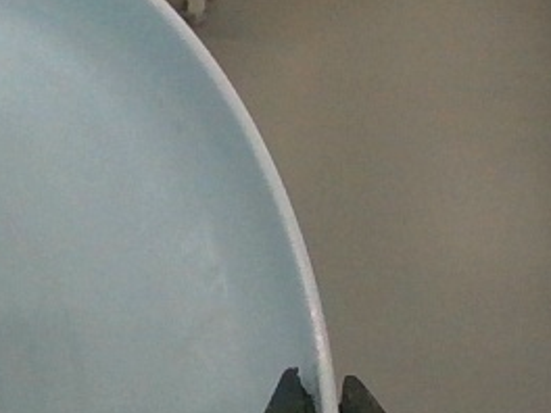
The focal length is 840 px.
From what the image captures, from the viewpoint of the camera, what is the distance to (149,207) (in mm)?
120

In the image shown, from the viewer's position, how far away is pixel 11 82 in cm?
13.3

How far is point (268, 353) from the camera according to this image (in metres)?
0.098

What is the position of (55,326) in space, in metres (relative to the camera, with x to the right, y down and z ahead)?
(-0.033, 0.018, 0.122)

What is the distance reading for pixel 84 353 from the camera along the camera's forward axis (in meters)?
0.120

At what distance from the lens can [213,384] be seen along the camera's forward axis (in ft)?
0.342

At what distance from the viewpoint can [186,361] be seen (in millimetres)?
113

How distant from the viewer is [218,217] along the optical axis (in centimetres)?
11.5

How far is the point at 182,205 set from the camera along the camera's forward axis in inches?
4.64

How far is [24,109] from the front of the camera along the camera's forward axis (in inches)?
5.19
